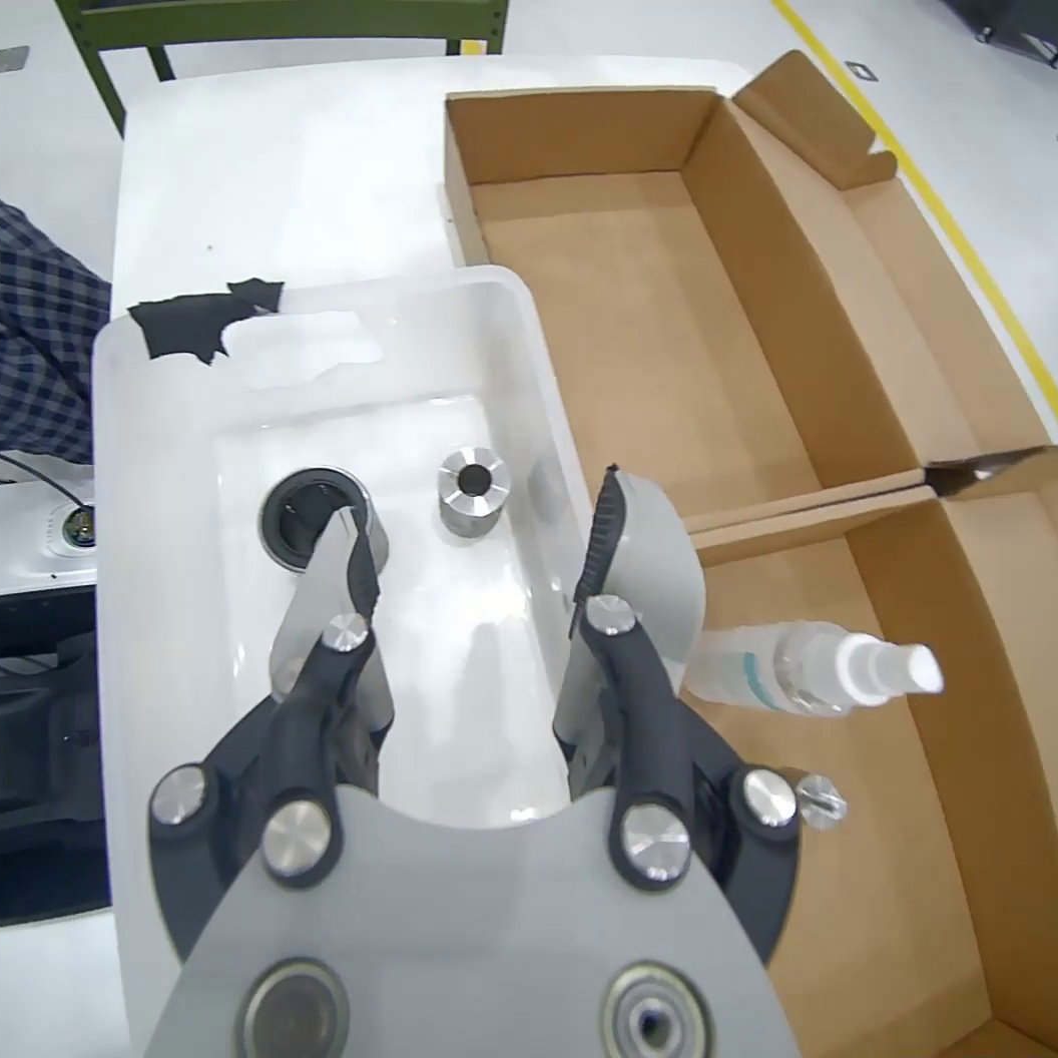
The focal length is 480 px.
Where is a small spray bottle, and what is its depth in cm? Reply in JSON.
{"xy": [805, 666], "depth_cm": 18.3}
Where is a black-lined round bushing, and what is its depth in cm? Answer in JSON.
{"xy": [316, 510], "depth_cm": 23.9}
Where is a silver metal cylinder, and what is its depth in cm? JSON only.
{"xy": [471, 491], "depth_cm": 24.9}
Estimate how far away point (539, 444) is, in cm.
23.2
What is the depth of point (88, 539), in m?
0.471
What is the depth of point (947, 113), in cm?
165.0
